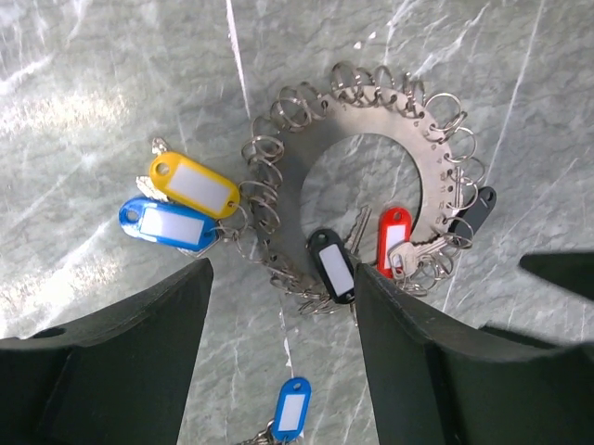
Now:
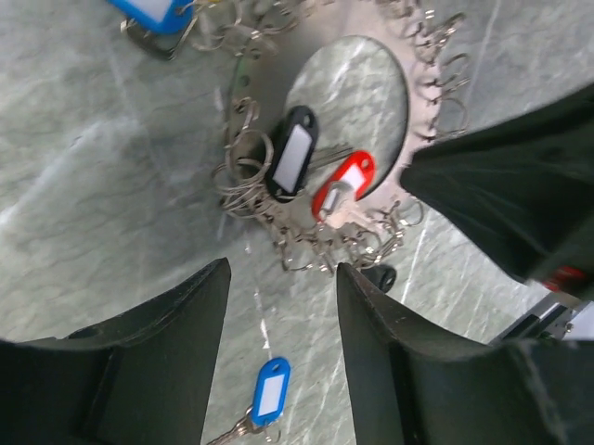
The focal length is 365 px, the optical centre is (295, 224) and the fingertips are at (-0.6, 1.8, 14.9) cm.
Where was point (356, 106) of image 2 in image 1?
[375, 159]
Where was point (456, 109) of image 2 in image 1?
[477, 165]
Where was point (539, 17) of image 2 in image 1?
[576, 79]
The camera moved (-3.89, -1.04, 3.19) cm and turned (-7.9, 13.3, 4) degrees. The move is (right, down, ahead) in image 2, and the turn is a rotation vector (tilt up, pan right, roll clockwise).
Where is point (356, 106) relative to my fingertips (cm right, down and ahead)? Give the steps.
Match in image 1: (375, 159)
Lens distortion: small
Without the rotation = (375, 159) rotated by (7.9, -13.3, -4) degrees = (284, 105)
Disparity in x = 284 - 356 = -72 px
Pixels from centre = 284 - 295 = -11 px
Depth = (focal length × move right - pixels from centre × move ahead) / disparity = (365 × (-3.89) - (-11) × 3.19) / (-72) = (-1419.85 - (-35.09)) / (-72) = -1384.76 / (-72) = 19.2 cm
Right of the camera = (x - centre x) × depth / focal length = (356 - 295) × 19.2 / 365 = 3.2 cm
Down from the camera = (y - centre y) × depth / focal length = (106 - 224) × 19.2 / 365 = -6.2 cm
From the fingertips = (right, down, depth) - fingertips = (3.2, -6.2, 19.2) - (-0.6, 1.8, 14.9) = (3.8, -8.0, 4.3) cm
Would closing now pinch that exact spot? no
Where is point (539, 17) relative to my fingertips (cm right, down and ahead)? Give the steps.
Match in image 1: (576, 79)
Lens distortion: small
Without the rotation = (576, 79) rotated by (7.9, -13.3, -4) degrees = (462, 26)
Disparity in x = 462 - 539 = -77 px
Pixels from centre = 462 - 295 = 167 px
Depth = (focal length × move right - pixels from centre × move ahead) / disparity = (365 × (-3.89) - 167 × 3.19) / (-77) = (-1419.85 - 532.73) / (-77) = -1952.58 / (-77) = 25.4 cm
Right of the camera ≈ 17.3 cm
Down from the camera ≈ -14.7 cm
From the fingertips = (right, down, depth) - fingertips = (17.3, -14.7, 25.4) - (-0.6, 1.8, 14.9) = (17.9, -16.5, 10.5) cm
Would closing now pinch that exact spot? no
